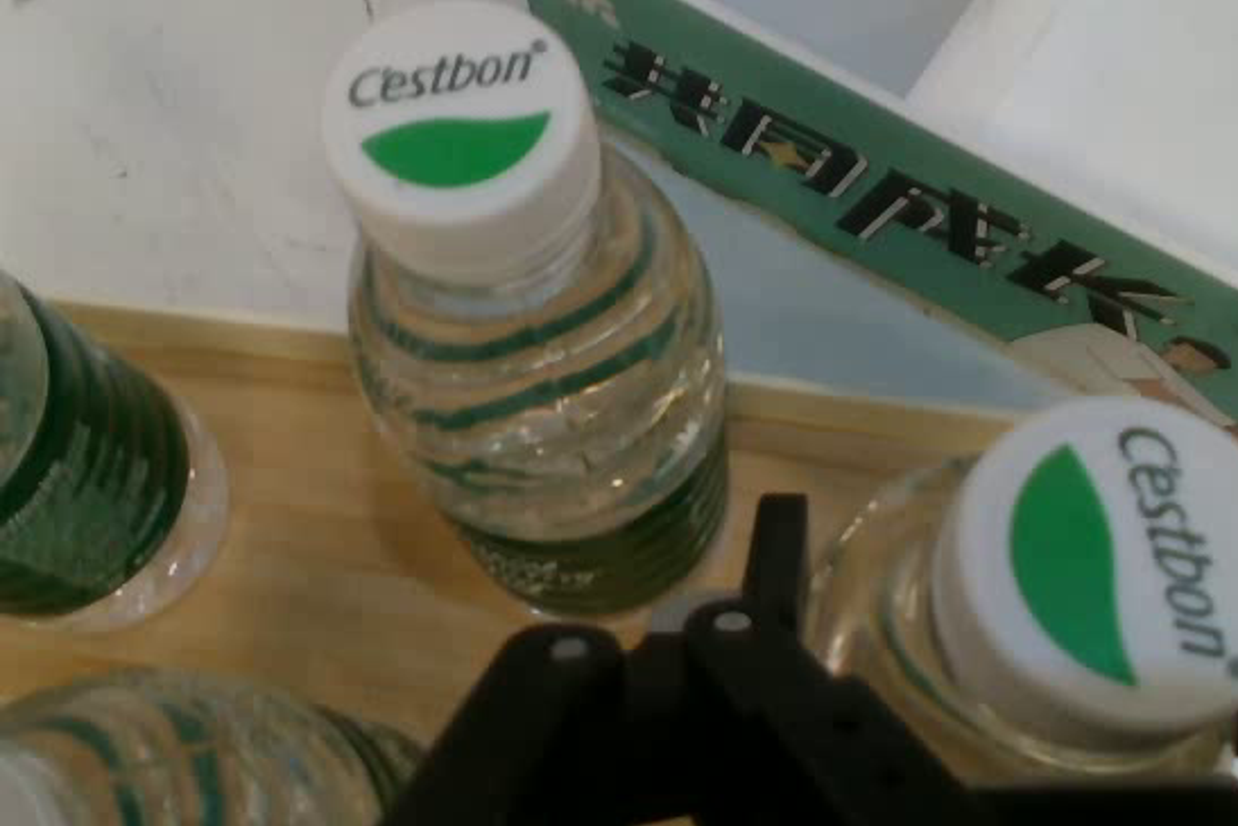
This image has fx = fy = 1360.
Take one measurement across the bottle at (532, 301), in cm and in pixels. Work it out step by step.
True size ≈ 5.5 cm
Endpoints: (371, 406), (671, 211)
Size in pixels = √((671 − 371)² + (406 − 211)²) = 358 px
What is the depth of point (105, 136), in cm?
38.6
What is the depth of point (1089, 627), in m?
0.122
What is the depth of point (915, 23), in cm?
32.7
